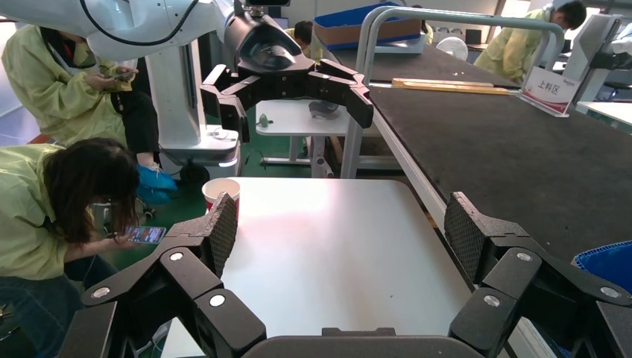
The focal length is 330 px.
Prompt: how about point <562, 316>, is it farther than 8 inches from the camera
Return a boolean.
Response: False

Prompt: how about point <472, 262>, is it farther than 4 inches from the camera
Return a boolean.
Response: True

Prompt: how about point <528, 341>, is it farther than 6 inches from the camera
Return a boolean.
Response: True

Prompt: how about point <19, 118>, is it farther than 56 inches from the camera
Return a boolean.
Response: True

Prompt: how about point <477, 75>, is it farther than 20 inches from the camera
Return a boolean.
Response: True

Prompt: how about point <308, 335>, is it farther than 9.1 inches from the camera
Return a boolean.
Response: True

